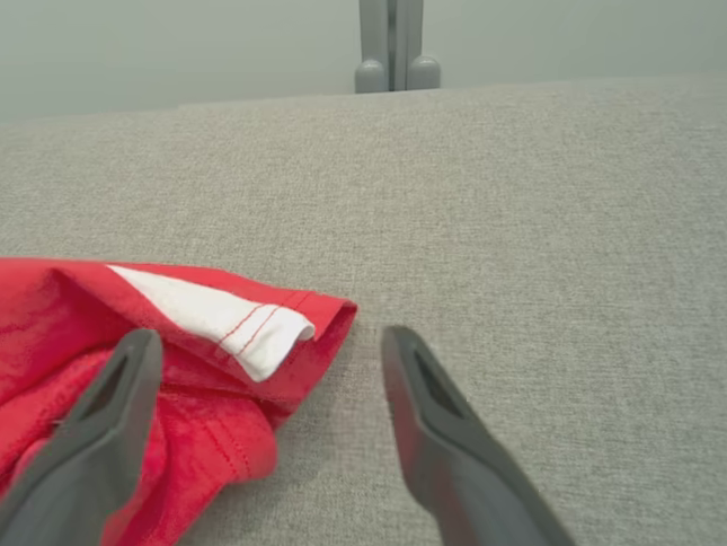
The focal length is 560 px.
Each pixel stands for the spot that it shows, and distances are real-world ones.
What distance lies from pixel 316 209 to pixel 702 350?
0.591 ft

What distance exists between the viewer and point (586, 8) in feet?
2.394

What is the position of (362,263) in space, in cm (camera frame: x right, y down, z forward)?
(-0.1, -0.4, 27.3)

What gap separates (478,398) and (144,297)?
0.130 m

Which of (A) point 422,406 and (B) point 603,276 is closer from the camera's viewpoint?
(A) point 422,406

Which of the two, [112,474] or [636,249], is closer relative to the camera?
[112,474]

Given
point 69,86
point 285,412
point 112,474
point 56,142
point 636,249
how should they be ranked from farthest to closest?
point 69,86 > point 56,142 > point 636,249 > point 285,412 > point 112,474

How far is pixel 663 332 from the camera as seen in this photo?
24.2 centimetres

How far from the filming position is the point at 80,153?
374mm

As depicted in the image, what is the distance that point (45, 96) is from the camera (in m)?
0.802

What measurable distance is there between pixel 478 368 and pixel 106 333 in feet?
0.464

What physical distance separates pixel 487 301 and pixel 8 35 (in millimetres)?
828

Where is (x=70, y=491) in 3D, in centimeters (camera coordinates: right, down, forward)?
(-3.7, 2.8, 6.5)

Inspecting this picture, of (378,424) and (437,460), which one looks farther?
(378,424)

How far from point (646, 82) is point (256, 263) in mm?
303

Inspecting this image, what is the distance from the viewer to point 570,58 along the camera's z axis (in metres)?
0.773

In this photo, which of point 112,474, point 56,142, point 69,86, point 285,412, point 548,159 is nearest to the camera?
point 112,474

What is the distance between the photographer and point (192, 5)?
720 mm

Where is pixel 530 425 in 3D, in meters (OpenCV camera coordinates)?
(0.059, 0.055, 0.212)

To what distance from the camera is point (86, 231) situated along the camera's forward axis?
11.82 inches

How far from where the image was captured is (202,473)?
166 mm

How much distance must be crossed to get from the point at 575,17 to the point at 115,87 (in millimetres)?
623

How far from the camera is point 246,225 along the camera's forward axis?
29.8 centimetres
